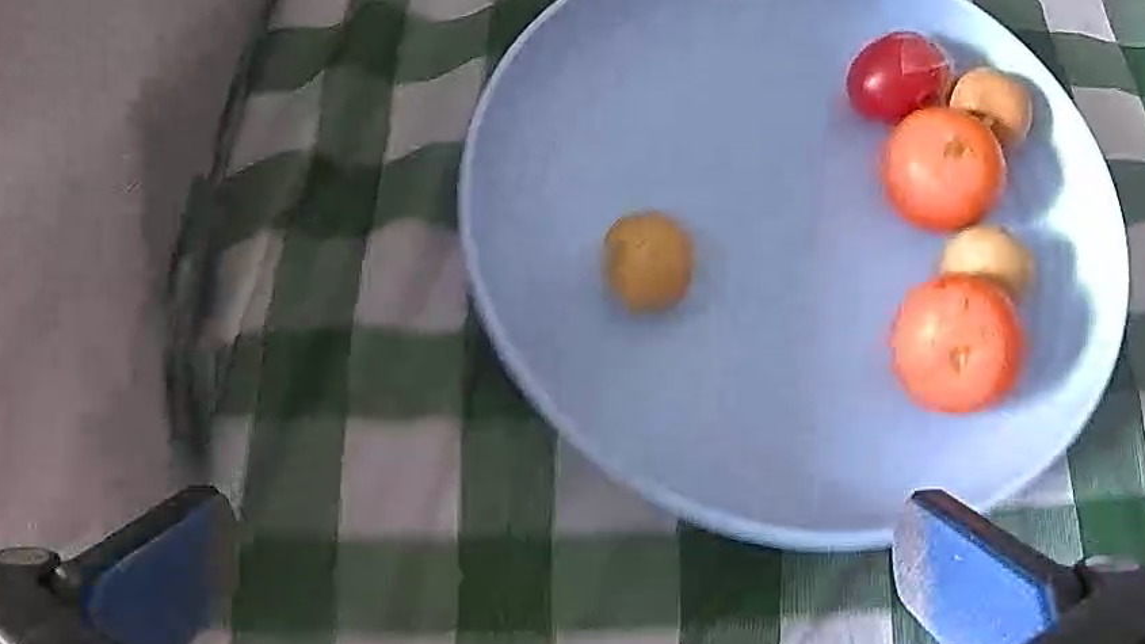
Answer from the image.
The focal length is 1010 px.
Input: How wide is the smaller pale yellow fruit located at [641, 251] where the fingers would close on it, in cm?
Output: 2.3 centimeters
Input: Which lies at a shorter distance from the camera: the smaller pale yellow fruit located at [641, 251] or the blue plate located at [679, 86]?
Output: The smaller pale yellow fruit
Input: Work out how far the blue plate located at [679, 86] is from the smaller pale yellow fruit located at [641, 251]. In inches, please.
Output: 2.6 inches
